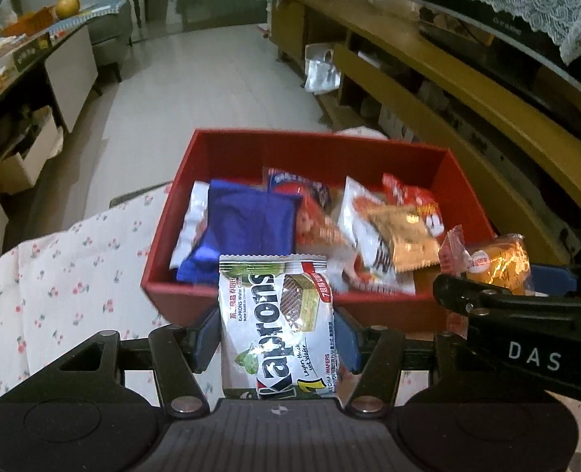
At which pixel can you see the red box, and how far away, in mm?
(238,142), 302 mm

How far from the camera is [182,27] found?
73.02 inches

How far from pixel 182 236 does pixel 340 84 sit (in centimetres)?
70.0

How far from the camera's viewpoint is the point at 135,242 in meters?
0.281

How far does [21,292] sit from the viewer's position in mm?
220

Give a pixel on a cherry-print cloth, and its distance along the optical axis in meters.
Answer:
[67,270], 0.247 meters

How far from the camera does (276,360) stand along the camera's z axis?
12.8 centimetres

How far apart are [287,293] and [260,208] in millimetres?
96

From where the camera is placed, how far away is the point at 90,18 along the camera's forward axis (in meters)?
0.849

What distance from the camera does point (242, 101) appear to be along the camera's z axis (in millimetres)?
1042

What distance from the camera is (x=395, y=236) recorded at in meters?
0.239

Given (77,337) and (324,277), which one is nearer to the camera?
(324,277)

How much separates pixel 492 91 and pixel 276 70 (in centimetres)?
112.5

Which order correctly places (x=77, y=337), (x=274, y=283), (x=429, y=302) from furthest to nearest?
1. (x=77, y=337)
2. (x=429, y=302)
3. (x=274, y=283)

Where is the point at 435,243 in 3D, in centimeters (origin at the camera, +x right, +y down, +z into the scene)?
(12.2, 0.6, 23.6)

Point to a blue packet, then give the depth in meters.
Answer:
(238, 224), 0.210 meters

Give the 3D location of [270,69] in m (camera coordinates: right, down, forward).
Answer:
(-0.088, -0.776, 1.270)

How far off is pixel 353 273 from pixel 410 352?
0.455 ft

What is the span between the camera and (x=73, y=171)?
76.6cm

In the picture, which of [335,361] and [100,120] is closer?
[335,361]
